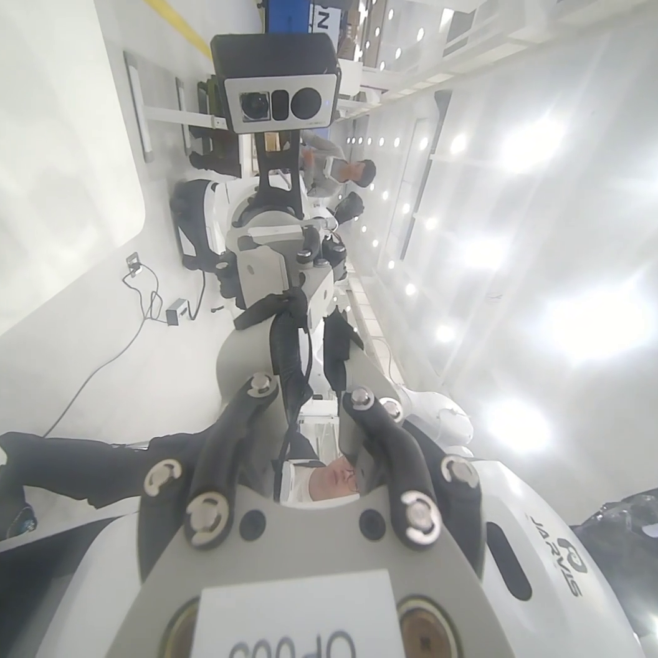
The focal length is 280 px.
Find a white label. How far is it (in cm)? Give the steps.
Location: (344, 615)
Opposite edges: (198, 614), (396, 614)
Size in the image = 396 - 198 = 198 px
Actual size: about 3.4 cm
Depth = focal length * actual size / size in the image = 280 * 3.4 / 198 = 4.8 cm
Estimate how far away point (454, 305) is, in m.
4.663
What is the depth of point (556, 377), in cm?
338.8
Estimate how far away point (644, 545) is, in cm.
39.0
